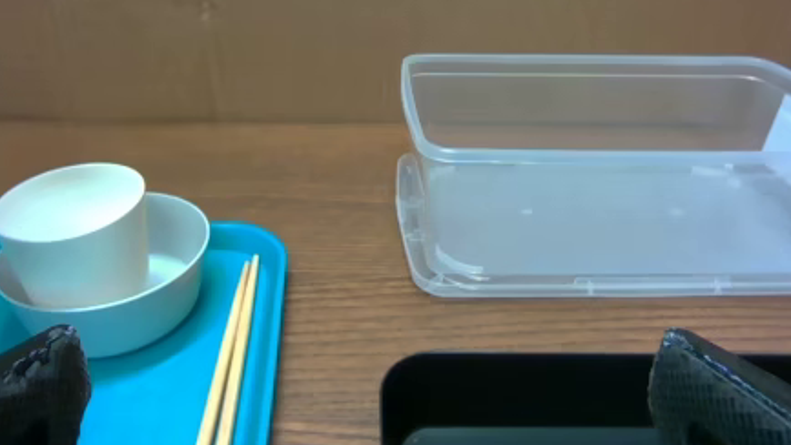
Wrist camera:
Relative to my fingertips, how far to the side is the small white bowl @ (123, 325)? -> Maybe 134 millimetres to the left.
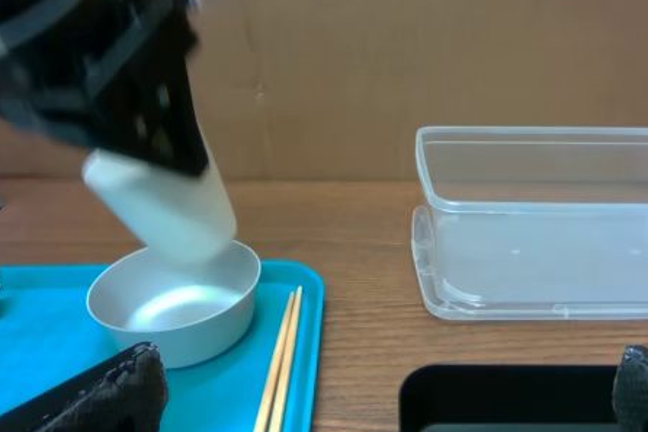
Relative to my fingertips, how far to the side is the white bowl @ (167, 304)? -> Maybe 185 millimetres to the left.
